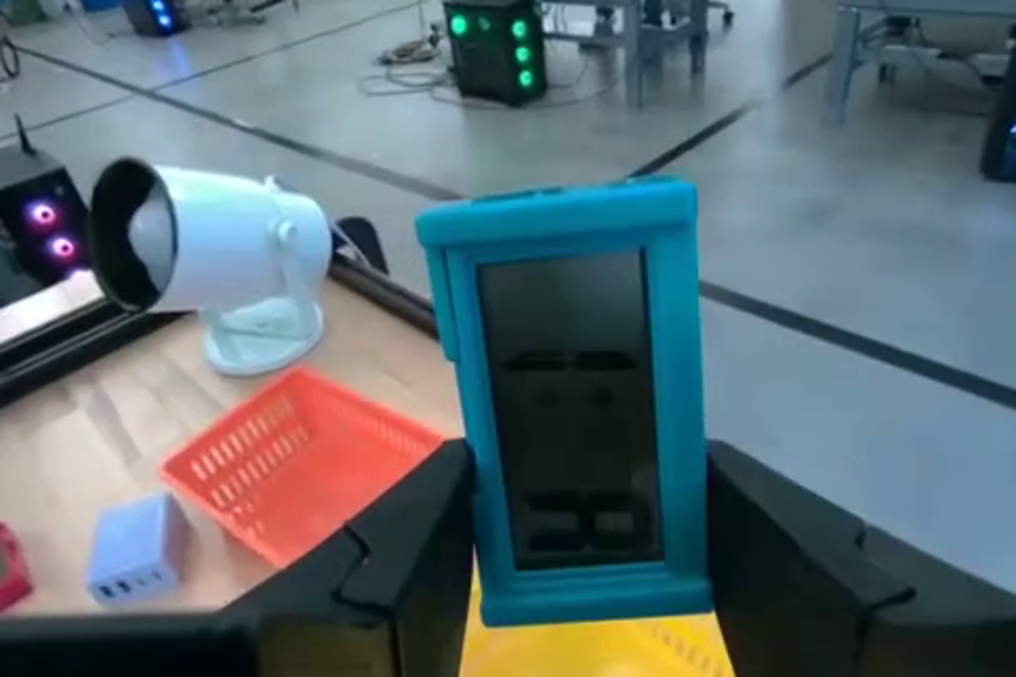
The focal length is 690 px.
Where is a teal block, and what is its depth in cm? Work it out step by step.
Pixel: (569, 381)
Edges: (553, 190), (599, 619)
Size in pixels = √((599 - 553)² + (619 - 190)²) = 431 px
Real size ≈ 6.0 cm
Depth = focal length · real size / size in pixels = 690 · 6.0 / 431 = 9.6 cm
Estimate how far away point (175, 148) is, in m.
3.575
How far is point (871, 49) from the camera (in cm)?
282.6
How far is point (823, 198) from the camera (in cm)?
240.3
